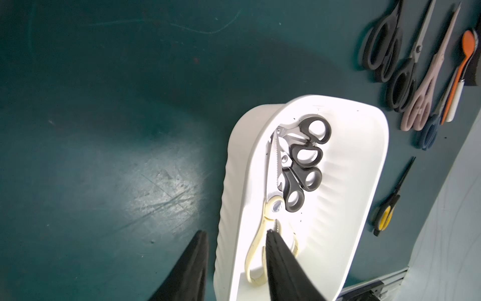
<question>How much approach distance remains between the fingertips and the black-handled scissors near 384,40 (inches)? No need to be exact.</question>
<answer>Still 7 inches.</answer>
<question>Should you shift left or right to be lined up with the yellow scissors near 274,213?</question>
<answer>Confirmed: right.</answer>
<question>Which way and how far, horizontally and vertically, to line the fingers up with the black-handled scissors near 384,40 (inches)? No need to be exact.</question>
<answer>Just 7 inches to the right and 4 inches up.</answer>
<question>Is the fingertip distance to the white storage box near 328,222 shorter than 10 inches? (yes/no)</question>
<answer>Yes.</answer>
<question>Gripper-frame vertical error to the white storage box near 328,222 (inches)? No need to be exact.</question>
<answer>The gripper's vertical error to the white storage box near 328,222, expressed in its own frame, is 4 inches down.</answer>
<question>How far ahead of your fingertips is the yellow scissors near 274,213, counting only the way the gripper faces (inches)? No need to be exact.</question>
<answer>Approx. 3 inches.</answer>
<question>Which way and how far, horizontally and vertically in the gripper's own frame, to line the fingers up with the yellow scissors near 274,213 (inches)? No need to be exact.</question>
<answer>To center the yellow scissors near 274,213 on the tool axis, the gripper moves 2 inches to the right and 3 inches down.</answer>
